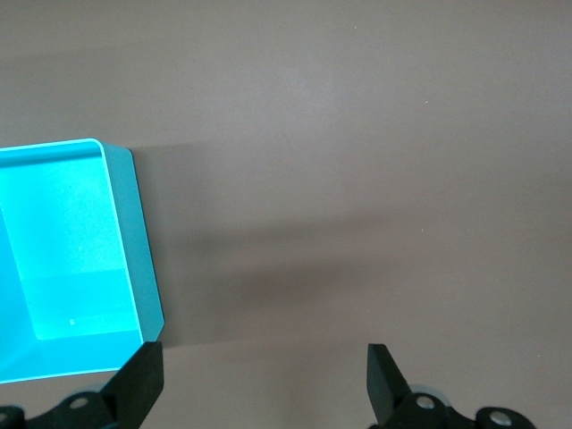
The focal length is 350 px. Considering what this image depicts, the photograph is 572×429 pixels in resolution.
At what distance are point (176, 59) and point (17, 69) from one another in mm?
211

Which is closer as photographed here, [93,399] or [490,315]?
[93,399]

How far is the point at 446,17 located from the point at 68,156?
1.742ft

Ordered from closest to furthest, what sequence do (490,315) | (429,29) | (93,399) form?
(93,399), (429,29), (490,315)

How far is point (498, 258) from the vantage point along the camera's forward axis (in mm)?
508

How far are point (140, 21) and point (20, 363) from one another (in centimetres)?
48.3

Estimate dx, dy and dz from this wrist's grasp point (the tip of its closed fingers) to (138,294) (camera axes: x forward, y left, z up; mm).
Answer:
(263, 175, -32)

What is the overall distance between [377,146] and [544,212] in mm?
267

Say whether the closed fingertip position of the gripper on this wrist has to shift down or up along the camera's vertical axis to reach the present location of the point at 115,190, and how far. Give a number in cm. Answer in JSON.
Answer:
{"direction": "up", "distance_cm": 9.4}

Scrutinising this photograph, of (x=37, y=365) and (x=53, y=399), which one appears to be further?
(x=53, y=399)

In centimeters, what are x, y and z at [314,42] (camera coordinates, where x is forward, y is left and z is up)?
(44.3, -3.3, 22.6)

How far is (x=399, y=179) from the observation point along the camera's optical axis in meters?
0.48

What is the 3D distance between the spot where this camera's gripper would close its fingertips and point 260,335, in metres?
0.38

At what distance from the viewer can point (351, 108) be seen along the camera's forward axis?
45.6 cm

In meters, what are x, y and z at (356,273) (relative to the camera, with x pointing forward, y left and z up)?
(0.508, -0.099, -0.081)

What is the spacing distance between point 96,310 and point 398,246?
0.46m

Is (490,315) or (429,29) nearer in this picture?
(429,29)

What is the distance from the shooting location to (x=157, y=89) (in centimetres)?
45.3

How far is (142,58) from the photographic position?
44.7 cm

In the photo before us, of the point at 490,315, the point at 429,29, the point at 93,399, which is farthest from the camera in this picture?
the point at 490,315

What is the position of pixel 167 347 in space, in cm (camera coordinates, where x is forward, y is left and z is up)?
(52.8, 18.6, -19.7)

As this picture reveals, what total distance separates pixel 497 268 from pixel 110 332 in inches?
23.15

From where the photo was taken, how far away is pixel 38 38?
0.45 meters

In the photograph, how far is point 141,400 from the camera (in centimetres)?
13.0

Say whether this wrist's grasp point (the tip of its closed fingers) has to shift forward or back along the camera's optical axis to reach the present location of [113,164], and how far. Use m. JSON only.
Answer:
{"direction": "forward", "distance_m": 0.233}

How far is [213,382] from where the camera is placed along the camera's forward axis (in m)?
0.54

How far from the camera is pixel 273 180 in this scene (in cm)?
47.5
